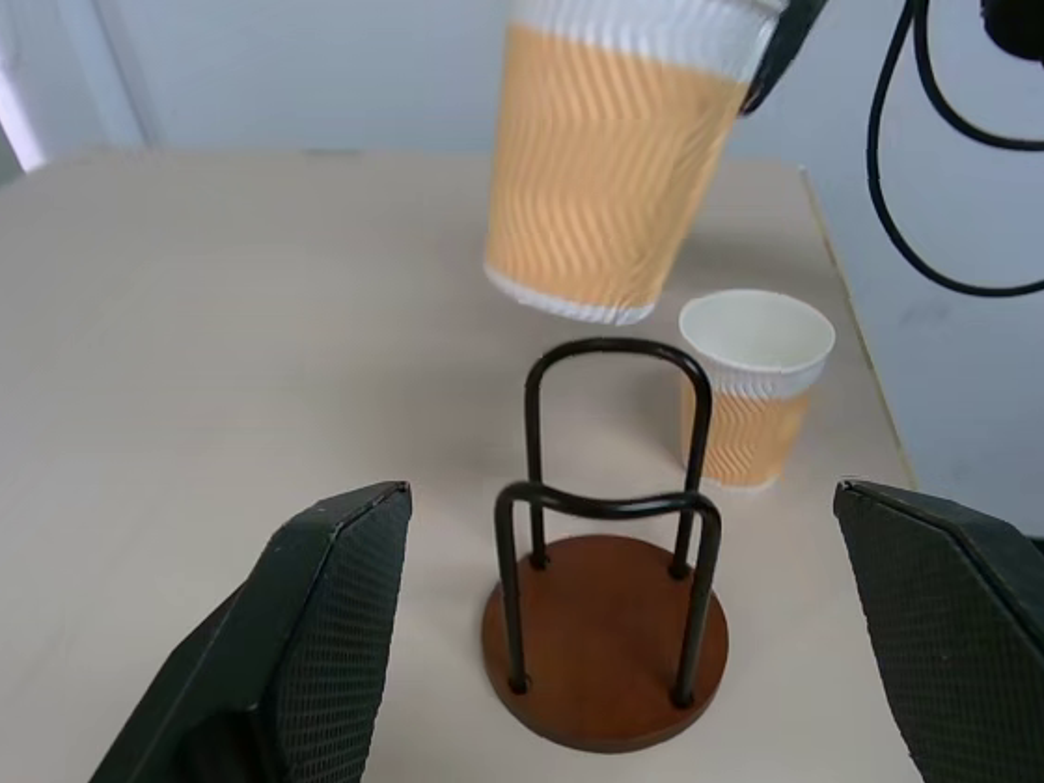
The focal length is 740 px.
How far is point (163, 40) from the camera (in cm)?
79.6
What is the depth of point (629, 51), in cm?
19.0
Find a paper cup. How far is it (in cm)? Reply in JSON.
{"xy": [763, 343], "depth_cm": 36.8}
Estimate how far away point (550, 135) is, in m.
0.208
